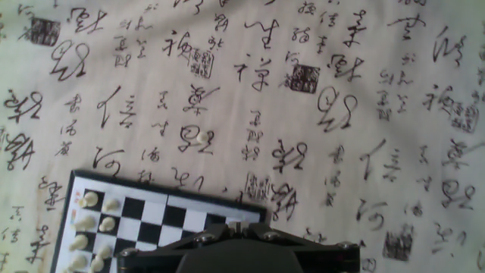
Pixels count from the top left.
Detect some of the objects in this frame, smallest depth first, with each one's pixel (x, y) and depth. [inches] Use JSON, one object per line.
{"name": "white chess piece", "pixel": [107, 224], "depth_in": 14.5}
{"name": "white chess piece", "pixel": [80, 241], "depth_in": 14.6}
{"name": "white chess piece", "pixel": [111, 204], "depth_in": 14.6}
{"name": "white chess piece", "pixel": [91, 199], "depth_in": 14.6}
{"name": "white chess piece", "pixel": [88, 222], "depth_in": 14.6}
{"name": "white chess piece", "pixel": [104, 252], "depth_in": 14.7}
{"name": "black and white chessboard", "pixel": [126, 214], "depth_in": 14.8}
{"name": "white chess piece", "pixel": [202, 137], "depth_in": 15.4}

